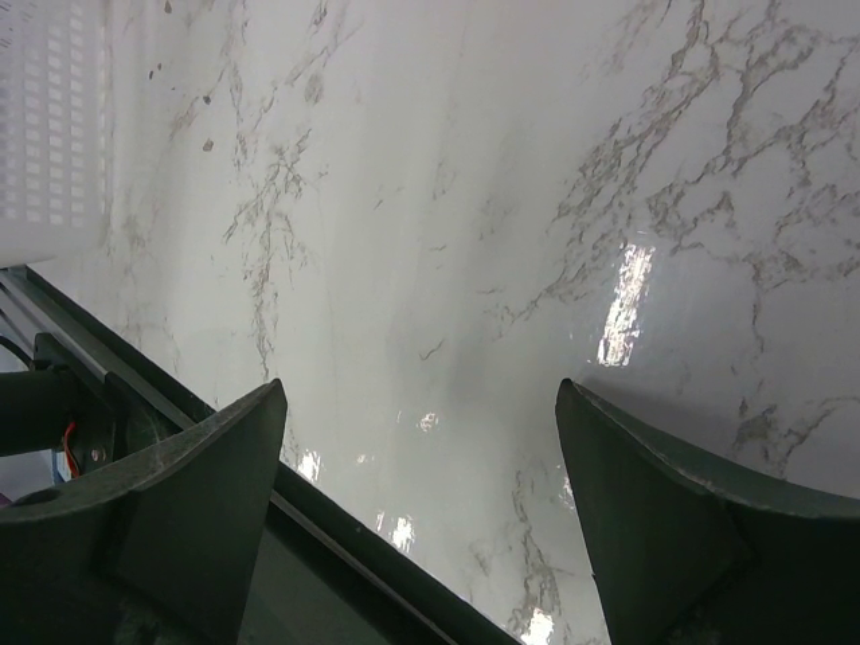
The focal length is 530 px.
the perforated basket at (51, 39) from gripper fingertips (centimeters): 38.0
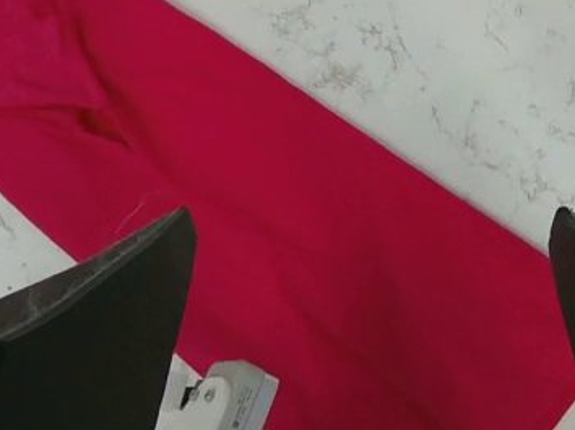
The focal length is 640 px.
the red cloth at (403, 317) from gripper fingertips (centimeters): 29.6
